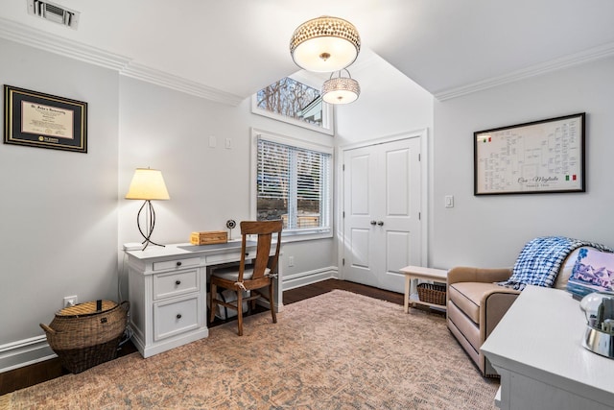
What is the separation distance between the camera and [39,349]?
81.4 inches

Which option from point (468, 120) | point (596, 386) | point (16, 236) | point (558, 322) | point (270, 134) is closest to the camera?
point (596, 386)

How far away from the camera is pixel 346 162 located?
14.1 ft

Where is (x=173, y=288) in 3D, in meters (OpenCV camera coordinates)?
(-1.06, 0.66, 2.26)

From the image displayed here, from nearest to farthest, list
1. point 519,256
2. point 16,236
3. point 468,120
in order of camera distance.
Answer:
point 16,236
point 519,256
point 468,120

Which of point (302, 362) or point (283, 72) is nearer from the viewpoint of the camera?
point (302, 362)

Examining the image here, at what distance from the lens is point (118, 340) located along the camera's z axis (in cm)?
205

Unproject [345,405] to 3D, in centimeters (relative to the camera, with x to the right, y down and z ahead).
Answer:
(21, 111, 157)

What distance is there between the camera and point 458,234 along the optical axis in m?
2.99

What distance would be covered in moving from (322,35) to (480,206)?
2272mm

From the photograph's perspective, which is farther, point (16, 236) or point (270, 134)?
point (270, 134)

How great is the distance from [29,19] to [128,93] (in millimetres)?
722

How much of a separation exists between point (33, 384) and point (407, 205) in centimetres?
368

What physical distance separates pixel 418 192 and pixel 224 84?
2.55 m

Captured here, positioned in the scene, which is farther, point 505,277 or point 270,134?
point 270,134

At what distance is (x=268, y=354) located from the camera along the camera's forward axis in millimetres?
2109

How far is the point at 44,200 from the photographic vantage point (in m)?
2.10

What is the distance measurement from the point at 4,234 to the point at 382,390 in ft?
8.84

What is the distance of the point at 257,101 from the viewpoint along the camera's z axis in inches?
140

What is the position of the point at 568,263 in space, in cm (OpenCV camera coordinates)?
(183, 41, 199)

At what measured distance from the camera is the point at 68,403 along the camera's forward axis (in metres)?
1.58

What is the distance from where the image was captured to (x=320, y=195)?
14.4 ft

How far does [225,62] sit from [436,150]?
233 centimetres
